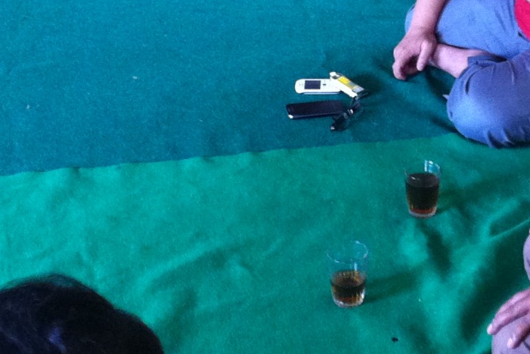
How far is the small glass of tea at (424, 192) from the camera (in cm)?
299.9
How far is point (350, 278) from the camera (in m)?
2.67
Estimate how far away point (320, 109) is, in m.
3.41
